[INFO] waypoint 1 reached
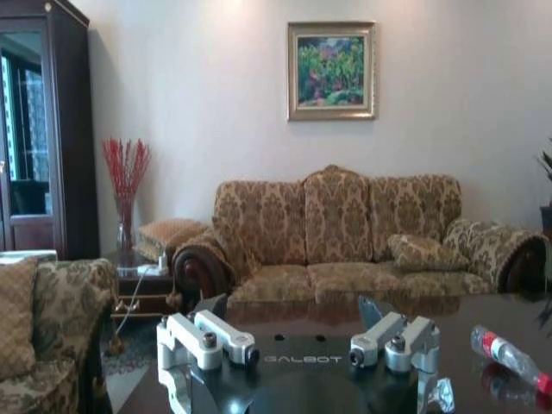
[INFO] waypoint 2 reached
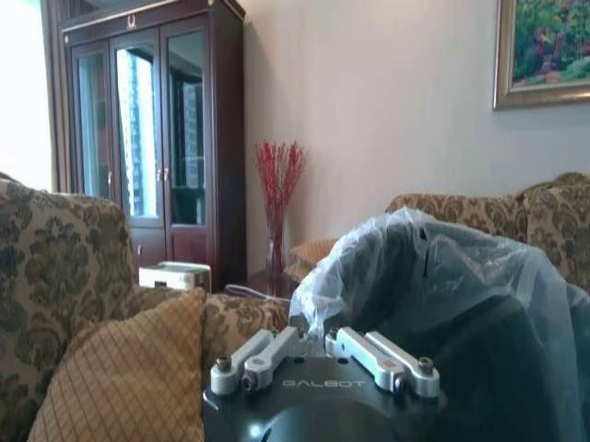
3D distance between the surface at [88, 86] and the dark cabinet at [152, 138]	0.86 m
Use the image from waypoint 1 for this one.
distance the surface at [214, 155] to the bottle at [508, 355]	2.35 m
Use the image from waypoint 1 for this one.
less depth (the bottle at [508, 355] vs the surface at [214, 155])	the bottle at [508, 355]
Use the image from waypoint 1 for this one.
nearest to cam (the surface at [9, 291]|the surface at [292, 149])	the surface at [9, 291]
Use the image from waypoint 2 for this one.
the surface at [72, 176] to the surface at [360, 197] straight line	2.55 m
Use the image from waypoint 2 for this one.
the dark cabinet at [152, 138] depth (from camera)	2.35 m
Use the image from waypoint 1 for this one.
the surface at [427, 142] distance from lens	2.63 m
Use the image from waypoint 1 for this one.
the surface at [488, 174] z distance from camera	2.63 m
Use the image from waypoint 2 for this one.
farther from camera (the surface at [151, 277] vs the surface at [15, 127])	the surface at [15, 127]
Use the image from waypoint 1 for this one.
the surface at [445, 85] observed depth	2.61 m
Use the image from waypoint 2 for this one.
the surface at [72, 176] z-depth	2.67 m
